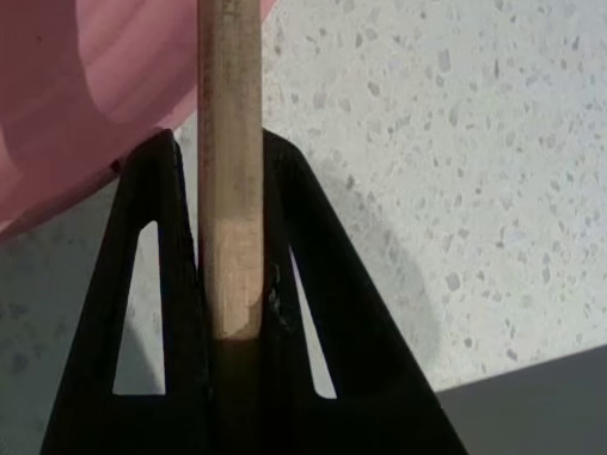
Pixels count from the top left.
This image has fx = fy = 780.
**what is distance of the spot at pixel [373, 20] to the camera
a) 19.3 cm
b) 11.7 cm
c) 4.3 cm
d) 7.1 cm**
a

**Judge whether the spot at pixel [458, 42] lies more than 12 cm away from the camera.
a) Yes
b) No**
a

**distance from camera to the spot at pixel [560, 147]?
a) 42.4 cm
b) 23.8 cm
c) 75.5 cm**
b

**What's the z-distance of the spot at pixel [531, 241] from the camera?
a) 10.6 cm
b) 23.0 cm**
b

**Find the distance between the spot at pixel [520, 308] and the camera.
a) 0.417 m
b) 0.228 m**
b

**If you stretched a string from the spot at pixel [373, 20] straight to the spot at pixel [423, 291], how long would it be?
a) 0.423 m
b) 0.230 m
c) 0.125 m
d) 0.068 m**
d

